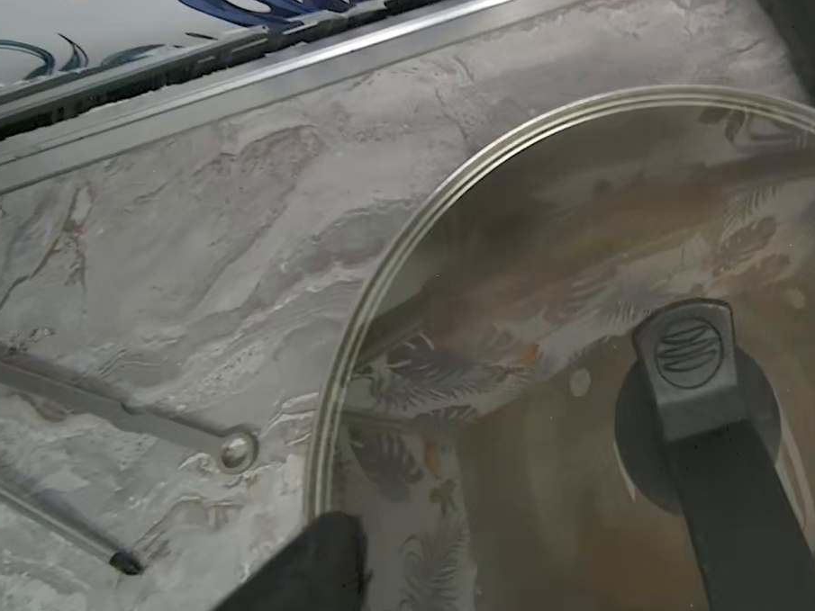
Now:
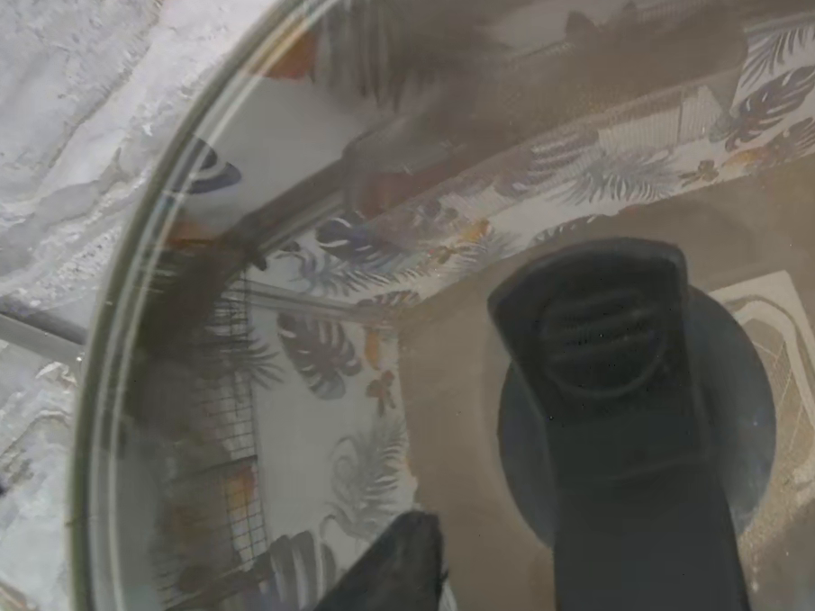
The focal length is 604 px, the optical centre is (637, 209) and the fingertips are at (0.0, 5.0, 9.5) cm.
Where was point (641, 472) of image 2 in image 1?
[720, 425]
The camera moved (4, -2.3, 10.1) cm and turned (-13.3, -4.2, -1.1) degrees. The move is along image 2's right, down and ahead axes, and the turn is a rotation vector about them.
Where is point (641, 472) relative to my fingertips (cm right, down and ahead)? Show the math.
Same point in image 1: (720, 425)
Lens distortion: small
Without the rotation = (720, 425) rotated by (13.3, 4.2, 1.1) degrees = (757, 280)
Disparity in y = 280 − 472 = -192 px
Pixels from centre = 280 − 209 = 71 px
Depth = (focal length × move down − pixels from centre × move ahead) / disparity = (604 × (-2.3) − 71 × 10.1) / (-192) = (-1389.2 − 717.1) / (-192) = -2106.3 / (-192) = 11.0 cm
Right of the camera ≈ 0.1 cm
Down from the camera ≈ 4.5 cm
Offset = (right, down, depth) − fingertips = (0.1, 4.5, 11.0) − (0.0, 5.0, 9.5) = (0.1, -0.5, 1.5) cm
Between the fingers? no
